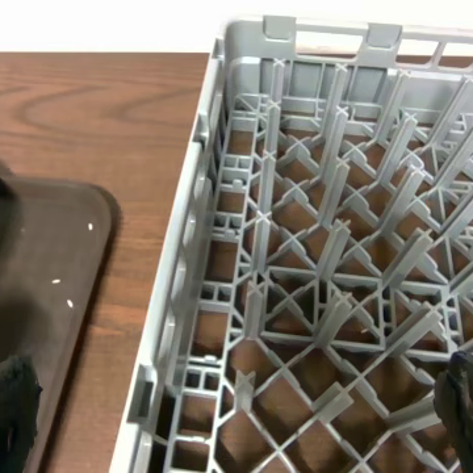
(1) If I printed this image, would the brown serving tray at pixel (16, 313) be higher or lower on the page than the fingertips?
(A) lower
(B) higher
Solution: (B)
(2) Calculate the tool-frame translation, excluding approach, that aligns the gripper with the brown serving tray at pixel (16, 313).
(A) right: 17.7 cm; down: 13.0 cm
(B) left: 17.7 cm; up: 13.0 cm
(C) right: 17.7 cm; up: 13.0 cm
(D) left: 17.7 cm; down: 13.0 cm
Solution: (D)
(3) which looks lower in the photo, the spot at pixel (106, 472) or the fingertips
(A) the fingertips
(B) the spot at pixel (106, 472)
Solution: (B)
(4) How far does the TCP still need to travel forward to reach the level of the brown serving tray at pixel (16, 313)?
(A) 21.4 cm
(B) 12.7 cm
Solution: (A)
